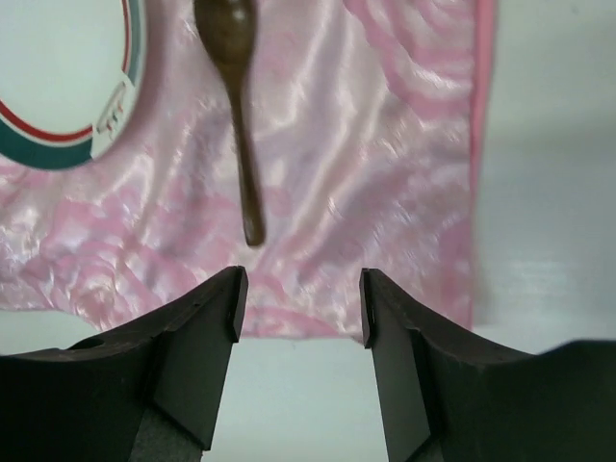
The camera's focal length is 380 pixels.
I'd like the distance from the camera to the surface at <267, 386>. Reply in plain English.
The estimated depth of the surface at <267, 386> from the camera is 11.6 inches.

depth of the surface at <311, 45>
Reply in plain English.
The photo places the surface at <311, 45> at a depth of 8.0 inches.

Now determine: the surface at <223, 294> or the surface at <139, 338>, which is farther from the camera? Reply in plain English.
Of the surface at <223, 294> and the surface at <139, 338>, the more remote from the camera is the surface at <223, 294>.

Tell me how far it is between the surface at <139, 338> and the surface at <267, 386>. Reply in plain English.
In the real scene, the surface at <139, 338> and the surface at <267, 386> are separated by 9.4 inches, point to point.

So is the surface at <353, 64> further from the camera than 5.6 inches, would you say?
yes

